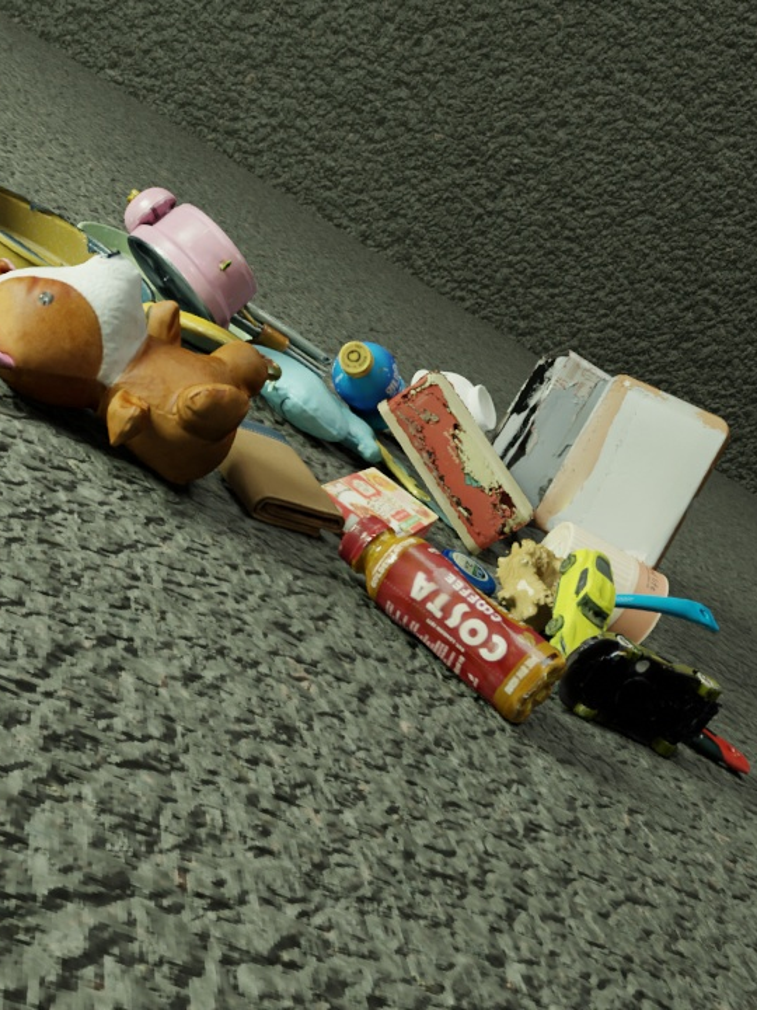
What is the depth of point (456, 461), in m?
1.166
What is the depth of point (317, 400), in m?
1.174
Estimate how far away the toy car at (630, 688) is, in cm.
98.5
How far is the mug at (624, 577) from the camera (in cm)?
119.0
